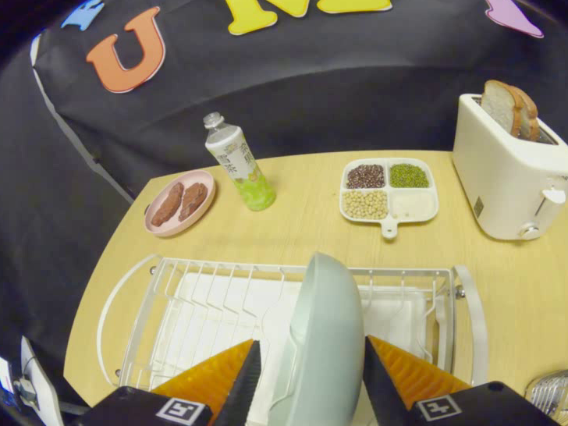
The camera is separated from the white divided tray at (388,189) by 44.1 centimeters.
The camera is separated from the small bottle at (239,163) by 41.5 centimeters.
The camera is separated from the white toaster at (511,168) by 20.5 centimeters.
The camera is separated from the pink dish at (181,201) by 62.4 centimeters.
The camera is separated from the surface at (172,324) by 35.5 centimeters.
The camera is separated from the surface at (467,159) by 33.8 centimeters.
